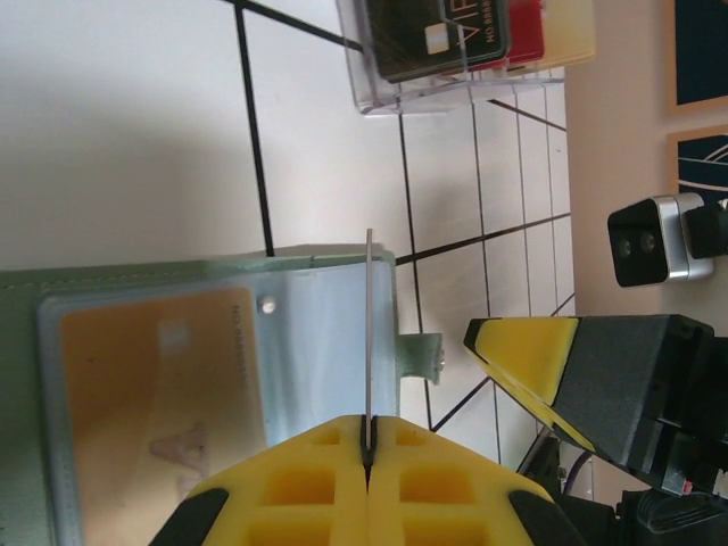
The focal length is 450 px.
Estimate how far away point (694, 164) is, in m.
0.514
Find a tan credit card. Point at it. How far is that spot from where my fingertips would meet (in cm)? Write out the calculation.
Where the fingertips would meet: pixel (368, 439), depth ≈ 9.4 cm
Tan credit card: pixel (160, 370), depth ≈ 11.6 cm
Forward = object depth − fingertip depth = 11.6 − 9.4 = 2.2 cm
Right of the fingertips ≈ -5.3 cm
Down from the fingertips ≈ -1.0 cm
Total distance = √(forward² + right² + down²) = √(2.2² + (-5.3)² + (-1.0)²) = 5.8 cm
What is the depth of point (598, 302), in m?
0.588
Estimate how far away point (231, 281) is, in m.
0.140
